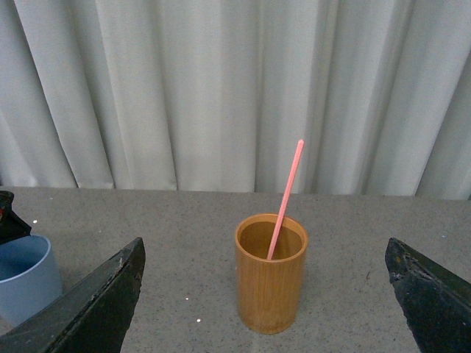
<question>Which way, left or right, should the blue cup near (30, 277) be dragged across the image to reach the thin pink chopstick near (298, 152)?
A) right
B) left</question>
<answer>A</answer>
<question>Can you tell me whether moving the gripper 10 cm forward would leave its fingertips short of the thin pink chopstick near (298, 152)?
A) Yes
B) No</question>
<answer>A</answer>
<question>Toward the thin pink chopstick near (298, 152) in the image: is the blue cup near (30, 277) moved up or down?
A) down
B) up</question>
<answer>B</answer>
